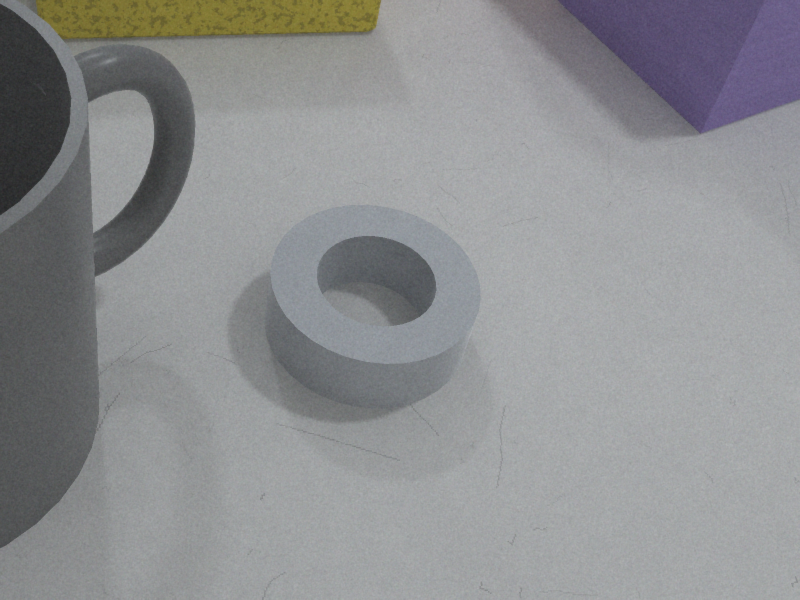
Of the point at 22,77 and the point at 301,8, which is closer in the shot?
the point at 22,77

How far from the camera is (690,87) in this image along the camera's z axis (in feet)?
1.30

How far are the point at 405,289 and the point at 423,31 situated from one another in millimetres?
130

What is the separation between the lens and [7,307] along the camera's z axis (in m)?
0.20

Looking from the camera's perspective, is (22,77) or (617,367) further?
(617,367)

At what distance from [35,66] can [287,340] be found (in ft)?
0.31

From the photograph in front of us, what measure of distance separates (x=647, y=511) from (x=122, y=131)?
191 millimetres

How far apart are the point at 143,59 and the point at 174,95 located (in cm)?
1.4

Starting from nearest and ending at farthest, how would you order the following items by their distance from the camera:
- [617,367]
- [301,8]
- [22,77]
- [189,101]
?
[22,77] → [189,101] → [617,367] → [301,8]

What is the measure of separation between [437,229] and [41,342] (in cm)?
12.9

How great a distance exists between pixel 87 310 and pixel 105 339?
0.06 meters

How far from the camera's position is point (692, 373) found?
0.32 metres

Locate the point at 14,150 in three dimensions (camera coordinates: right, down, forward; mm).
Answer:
(-87, -34, 258)

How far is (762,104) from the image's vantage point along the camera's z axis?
0.41 metres

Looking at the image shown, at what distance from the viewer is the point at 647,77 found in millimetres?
411

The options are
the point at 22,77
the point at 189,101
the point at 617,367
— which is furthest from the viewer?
the point at 617,367

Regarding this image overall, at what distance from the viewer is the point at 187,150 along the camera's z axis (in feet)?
0.91

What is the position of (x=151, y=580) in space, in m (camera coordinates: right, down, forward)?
(-0.056, 0.063, 0.255)

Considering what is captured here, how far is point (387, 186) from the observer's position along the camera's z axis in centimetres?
35.4

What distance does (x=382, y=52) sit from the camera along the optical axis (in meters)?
0.40

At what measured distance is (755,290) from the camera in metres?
0.35

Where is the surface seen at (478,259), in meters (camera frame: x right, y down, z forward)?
(0.023, -0.012, 0.340)
